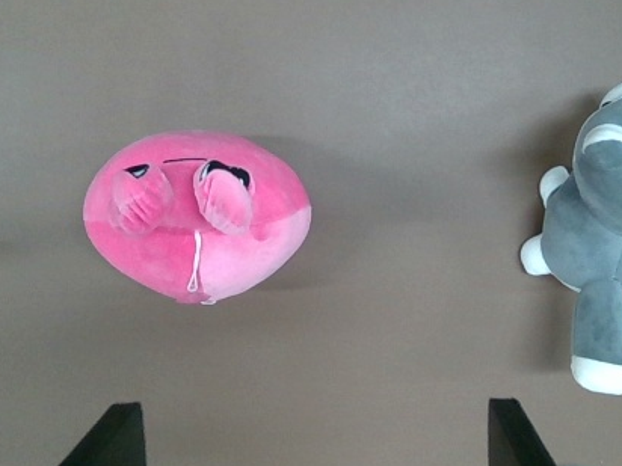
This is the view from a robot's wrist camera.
Can you tell how far the point at [200, 124] is from the camera?

~58.5 cm

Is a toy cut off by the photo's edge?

Yes, one is.

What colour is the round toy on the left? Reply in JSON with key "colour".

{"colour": "pink"}

How far does the point at [391, 86] sit from the hot-pink round pink toy at [193, 219]?

~25.1 cm

Depth-wise, which is further back, the hot-pink round pink toy at [193, 219] or the point at [286, 291]?

the point at [286, 291]

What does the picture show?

A round pink plush toy and a partly visible grey and white plush toy lie on a plain greyish-brown surface, with two dark gripper tips at the bottom edge.

depth from camera for the point at [373, 412]

~62.7 cm

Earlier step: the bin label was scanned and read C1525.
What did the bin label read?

The bin label read C1525.

